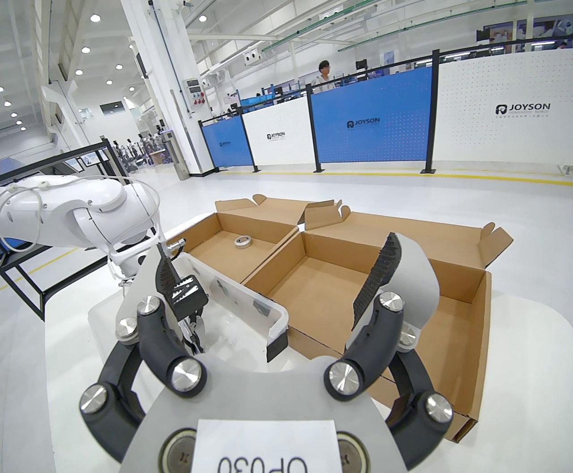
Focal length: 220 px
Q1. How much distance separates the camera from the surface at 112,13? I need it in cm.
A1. It's roughly 325.8 cm from the lens.

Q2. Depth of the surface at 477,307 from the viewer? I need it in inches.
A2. It's roughly 11.0 in from the lens.

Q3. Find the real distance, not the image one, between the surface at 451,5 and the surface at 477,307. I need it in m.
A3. Approximately 5.355 m.

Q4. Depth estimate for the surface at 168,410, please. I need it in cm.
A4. The surface at 168,410 sits about 5.1 cm away.

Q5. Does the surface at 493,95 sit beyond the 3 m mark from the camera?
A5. no

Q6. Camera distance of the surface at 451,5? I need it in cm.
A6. That's 308.6 cm.

